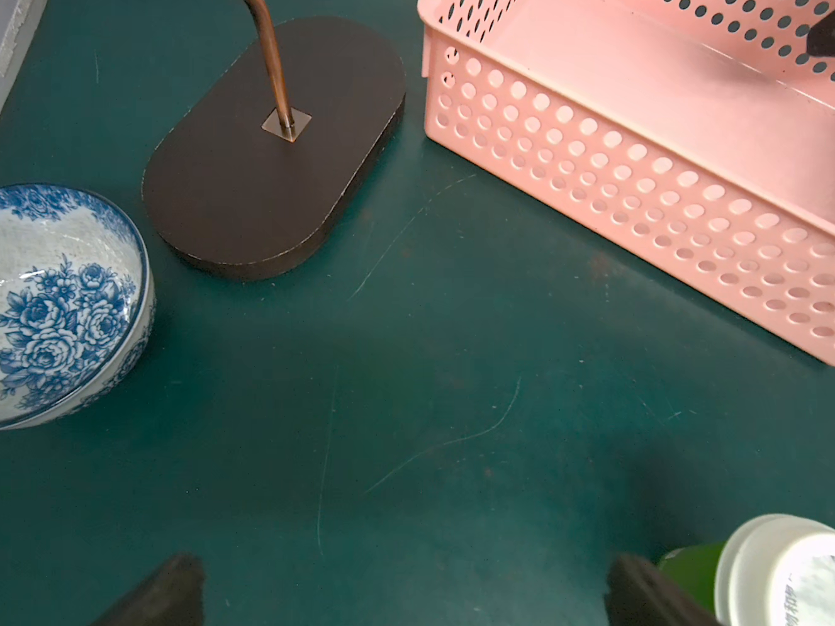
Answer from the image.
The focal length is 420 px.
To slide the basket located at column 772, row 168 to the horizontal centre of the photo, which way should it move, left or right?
Left.
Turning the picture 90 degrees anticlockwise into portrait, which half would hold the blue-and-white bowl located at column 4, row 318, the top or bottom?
Bottom.
